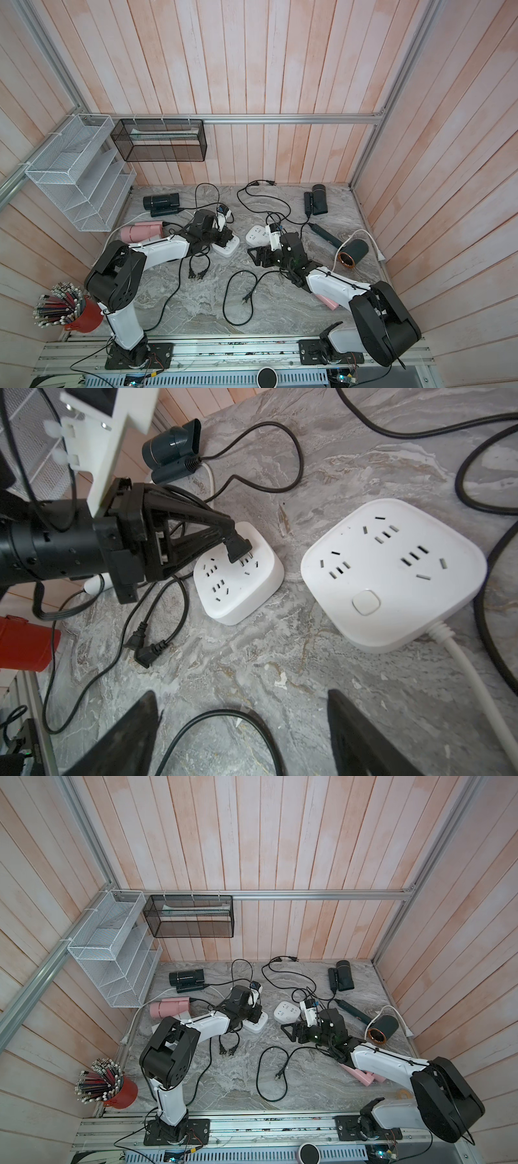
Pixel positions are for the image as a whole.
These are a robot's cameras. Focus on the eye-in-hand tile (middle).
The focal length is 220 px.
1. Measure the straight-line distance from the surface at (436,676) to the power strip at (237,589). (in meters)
That's roughly 0.168 meters.
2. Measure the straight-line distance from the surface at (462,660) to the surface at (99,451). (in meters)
That's roughly 0.261 meters.
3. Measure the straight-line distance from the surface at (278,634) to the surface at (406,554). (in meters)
That's roughly 0.123 meters.
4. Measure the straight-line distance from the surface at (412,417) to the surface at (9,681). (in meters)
That's roughly 0.936 meters.
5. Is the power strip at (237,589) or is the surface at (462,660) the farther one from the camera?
I'd go with the power strip at (237,589).
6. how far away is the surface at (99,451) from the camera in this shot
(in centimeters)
Roughly 13.5 centimeters.
